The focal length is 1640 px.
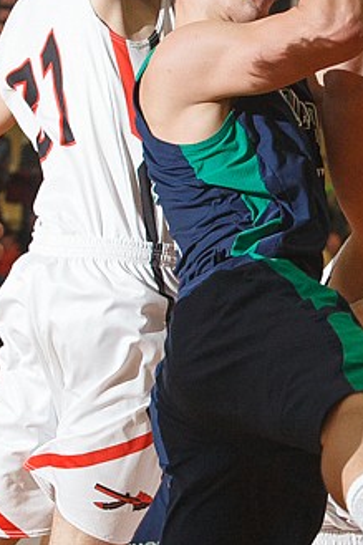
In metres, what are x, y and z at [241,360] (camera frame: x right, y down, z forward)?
(0.12, 0.18, 3.34)

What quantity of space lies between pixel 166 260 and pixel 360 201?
90cm

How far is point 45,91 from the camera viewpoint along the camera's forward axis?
4.74 m

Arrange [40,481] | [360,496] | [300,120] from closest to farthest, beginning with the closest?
[360,496] < [300,120] < [40,481]

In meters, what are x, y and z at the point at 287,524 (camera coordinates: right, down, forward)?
(0.23, 0.56, 3.61)

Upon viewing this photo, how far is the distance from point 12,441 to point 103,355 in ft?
1.33

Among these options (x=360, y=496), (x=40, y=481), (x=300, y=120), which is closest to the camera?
(x=360, y=496)

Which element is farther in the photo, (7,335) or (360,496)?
(7,335)

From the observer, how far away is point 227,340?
3379mm

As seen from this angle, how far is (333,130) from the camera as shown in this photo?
3875mm

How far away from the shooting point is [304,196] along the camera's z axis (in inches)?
141

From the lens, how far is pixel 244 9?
3910 mm

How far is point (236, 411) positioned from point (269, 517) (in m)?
0.36

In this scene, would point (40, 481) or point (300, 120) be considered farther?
point (40, 481)

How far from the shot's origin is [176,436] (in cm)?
360

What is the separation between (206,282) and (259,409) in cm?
34

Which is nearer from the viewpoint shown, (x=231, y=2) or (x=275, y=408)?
(x=275, y=408)

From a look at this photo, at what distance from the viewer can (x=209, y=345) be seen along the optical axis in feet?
11.2

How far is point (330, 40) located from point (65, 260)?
141 cm

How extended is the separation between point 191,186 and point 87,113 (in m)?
1.08

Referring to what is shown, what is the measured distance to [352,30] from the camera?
3.47m

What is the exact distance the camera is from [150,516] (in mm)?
5826

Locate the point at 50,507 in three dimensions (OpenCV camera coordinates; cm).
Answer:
(-37, 67, 467)
